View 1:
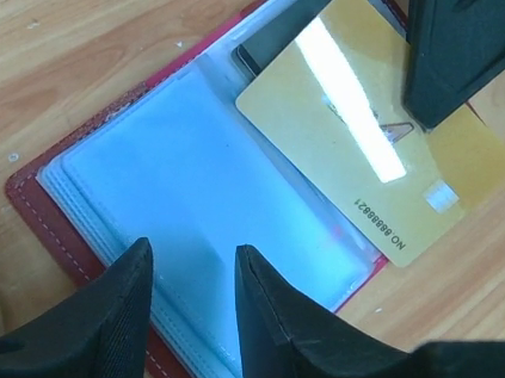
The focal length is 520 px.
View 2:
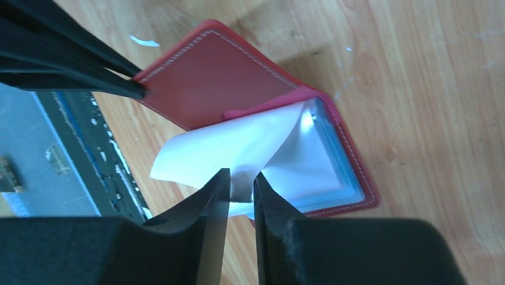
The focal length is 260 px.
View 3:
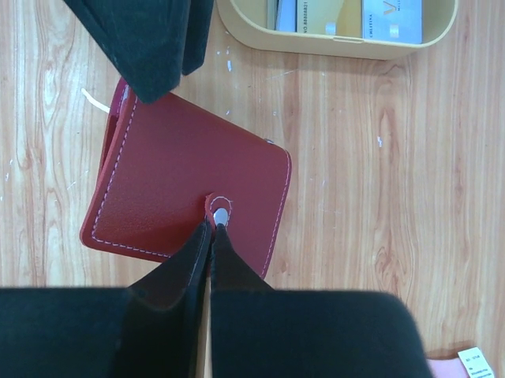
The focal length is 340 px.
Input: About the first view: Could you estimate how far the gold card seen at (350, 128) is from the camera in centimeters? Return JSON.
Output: {"result_cm": 17.9}
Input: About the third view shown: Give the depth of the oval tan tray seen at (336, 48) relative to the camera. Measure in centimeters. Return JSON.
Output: {"result_cm": 27.6}
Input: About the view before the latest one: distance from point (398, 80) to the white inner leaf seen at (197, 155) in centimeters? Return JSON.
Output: {"result_cm": 11.9}
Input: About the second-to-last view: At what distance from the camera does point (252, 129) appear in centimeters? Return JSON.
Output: {"result_cm": 14.6}
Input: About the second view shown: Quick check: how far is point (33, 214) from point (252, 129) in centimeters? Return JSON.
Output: {"result_cm": 62.7}
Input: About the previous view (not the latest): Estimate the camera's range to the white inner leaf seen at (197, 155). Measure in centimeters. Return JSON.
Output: {"result_cm": 15.7}
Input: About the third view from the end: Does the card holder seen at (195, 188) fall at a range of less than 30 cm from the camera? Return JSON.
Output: {"result": true}
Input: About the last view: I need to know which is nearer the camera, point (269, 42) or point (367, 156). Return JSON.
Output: {"result": "point (269, 42)"}
